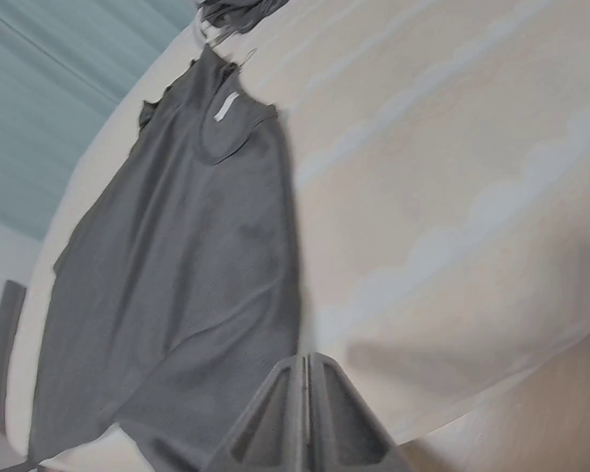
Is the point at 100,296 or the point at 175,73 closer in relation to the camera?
the point at 100,296

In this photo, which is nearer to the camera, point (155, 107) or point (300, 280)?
point (300, 280)

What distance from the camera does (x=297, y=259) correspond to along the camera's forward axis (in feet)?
0.44

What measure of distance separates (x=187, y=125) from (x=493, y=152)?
1.002 feet

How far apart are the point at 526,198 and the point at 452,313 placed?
0.170ft

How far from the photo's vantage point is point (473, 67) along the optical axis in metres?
0.11

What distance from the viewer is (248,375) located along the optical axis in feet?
0.38

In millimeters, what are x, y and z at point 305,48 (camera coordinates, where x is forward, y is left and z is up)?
(225, -9, 174)

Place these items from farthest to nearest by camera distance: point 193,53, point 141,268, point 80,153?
point 80,153
point 193,53
point 141,268

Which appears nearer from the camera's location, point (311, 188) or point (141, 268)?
point (311, 188)

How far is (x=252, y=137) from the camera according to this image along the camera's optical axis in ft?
0.66

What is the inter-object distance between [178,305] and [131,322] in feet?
0.24

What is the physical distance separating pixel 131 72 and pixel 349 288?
73.21 inches

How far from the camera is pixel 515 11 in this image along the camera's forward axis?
10.5cm

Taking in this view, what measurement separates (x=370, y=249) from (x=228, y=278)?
0.08 metres

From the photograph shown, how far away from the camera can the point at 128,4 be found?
1047 mm

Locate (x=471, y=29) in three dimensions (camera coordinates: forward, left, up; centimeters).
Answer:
(12.2, -10.7, 12.2)

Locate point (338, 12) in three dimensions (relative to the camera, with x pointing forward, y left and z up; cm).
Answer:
(22.2, -4.3, 22.0)

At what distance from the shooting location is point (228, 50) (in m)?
0.37

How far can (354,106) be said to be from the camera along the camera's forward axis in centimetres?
15.5

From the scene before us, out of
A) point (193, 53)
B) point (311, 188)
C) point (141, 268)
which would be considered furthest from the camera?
point (193, 53)

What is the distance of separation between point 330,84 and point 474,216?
0.14 m

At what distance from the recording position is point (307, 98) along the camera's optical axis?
0.19 m
